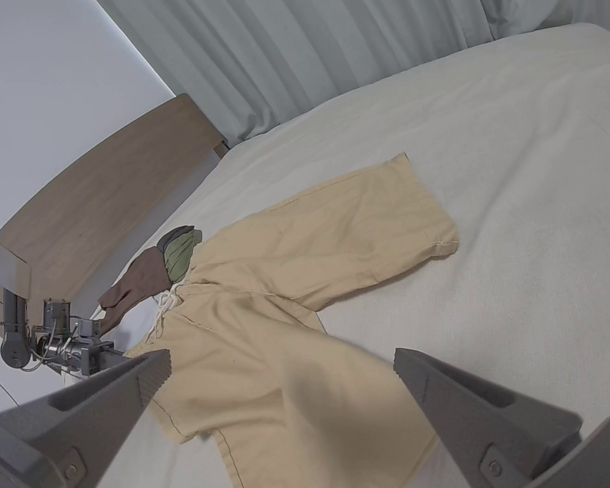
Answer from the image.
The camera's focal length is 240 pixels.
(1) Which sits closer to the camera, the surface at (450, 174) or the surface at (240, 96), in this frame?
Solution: The surface at (450, 174) is nearer.
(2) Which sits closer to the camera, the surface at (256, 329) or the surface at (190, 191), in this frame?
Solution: The surface at (256, 329) is nearer.
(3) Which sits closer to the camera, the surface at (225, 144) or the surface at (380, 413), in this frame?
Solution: The surface at (380, 413) is nearer.
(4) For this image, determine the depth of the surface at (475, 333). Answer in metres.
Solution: The camera is 0.162 m from the surface at (475, 333).
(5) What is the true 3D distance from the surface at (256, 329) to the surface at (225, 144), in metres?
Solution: Close to 1.435 m.
